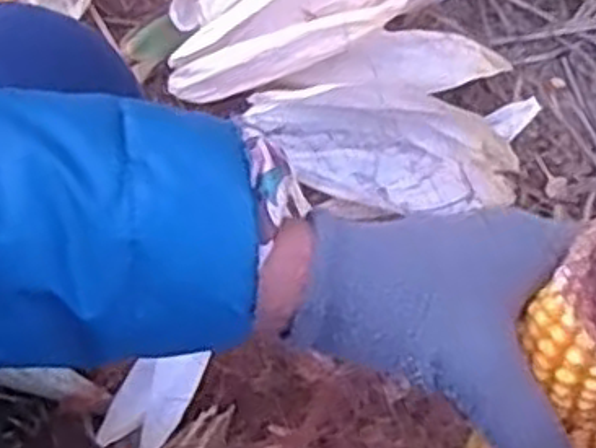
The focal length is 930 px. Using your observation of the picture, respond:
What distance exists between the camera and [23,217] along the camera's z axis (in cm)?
29.3

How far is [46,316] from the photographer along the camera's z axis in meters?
0.302

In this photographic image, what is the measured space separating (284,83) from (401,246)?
0.435 meters

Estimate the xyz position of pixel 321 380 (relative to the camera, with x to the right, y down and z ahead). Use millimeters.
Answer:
(15, 111, 685)

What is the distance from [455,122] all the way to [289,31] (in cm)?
15.2

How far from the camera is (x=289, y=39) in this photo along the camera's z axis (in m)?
0.717

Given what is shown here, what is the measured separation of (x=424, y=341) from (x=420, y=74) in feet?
1.466

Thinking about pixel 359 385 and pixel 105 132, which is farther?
pixel 359 385

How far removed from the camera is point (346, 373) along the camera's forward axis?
68.1 cm

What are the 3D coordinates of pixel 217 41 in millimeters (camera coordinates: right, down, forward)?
(-65, -148, 742)

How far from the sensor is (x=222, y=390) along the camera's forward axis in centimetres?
69.0

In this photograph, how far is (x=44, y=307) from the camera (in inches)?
11.79

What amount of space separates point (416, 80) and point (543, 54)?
0.154 metres

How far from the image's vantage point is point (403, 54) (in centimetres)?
73.8

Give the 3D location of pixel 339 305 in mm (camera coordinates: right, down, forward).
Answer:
(13, 27, 325)

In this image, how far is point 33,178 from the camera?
300mm

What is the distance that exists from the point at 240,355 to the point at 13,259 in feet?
1.339

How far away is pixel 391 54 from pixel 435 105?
53 millimetres

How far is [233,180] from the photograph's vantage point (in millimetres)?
318
